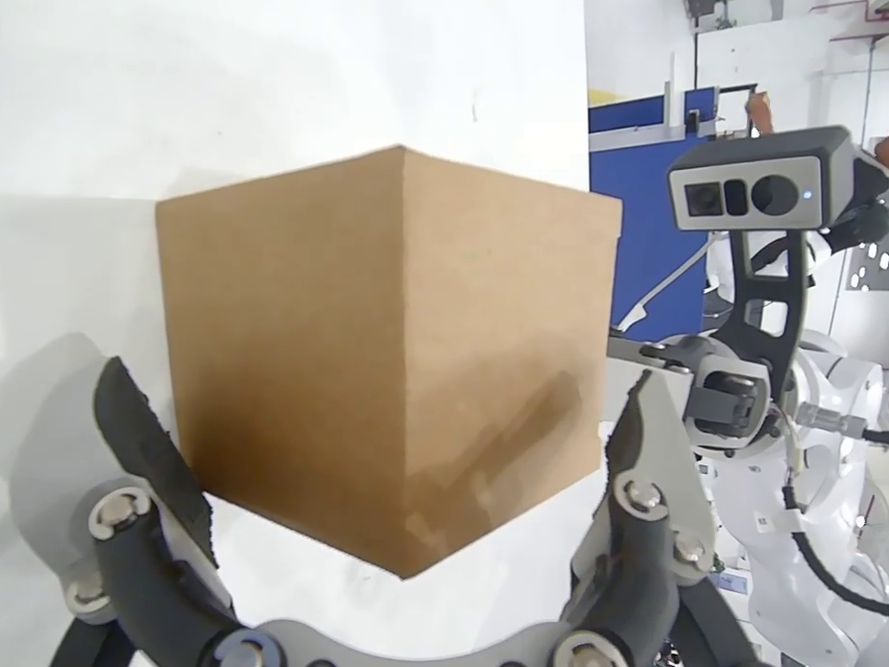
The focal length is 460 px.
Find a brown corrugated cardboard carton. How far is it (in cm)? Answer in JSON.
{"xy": [387, 333], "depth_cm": 8.6}
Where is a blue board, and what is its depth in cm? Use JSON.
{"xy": [651, 249], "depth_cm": 102.8}
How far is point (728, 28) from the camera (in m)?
5.60
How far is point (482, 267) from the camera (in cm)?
9.7
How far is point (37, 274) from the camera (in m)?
0.10
